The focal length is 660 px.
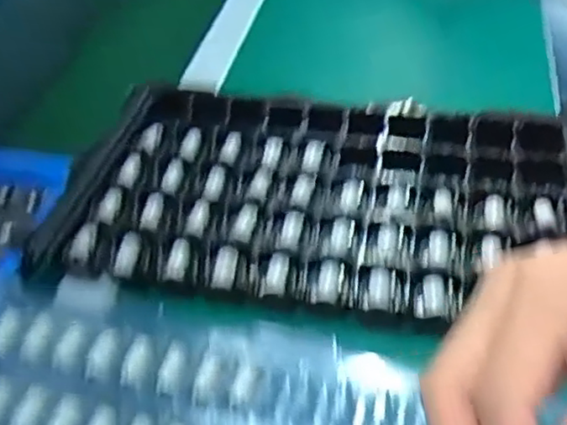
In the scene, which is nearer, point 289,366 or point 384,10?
point 289,366

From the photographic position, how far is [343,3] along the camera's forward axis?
82.4cm

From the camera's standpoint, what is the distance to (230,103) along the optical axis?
21.22 inches

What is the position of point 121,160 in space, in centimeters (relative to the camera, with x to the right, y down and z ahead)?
(-11.8, -3.8, 48.5)

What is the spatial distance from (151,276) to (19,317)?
0.269ft

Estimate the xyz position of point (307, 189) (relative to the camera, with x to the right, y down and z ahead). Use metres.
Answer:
(0.017, -0.016, 0.464)

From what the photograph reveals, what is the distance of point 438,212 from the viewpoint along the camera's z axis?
1.434 ft

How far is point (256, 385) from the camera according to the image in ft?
1.116

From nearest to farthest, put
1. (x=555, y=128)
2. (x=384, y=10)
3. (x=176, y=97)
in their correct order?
(x=555, y=128)
(x=176, y=97)
(x=384, y=10)

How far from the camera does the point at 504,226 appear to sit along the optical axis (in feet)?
1.390

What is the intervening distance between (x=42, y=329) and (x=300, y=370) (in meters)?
0.143

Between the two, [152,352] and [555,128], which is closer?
[152,352]

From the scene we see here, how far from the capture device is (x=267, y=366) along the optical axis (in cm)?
34.8

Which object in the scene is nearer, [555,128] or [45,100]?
[555,128]

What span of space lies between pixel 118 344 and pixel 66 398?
3.7cm

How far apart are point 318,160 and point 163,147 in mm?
129

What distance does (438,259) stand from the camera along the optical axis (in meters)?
0.405

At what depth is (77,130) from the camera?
1035 millimetres

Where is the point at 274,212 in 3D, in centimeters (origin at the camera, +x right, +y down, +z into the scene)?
(-0.6, 0.0, 44.8)

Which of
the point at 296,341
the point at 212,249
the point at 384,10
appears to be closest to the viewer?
the point at 296,341

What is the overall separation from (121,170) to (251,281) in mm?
140

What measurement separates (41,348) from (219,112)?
0.258 m

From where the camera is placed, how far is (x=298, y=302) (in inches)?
15.63
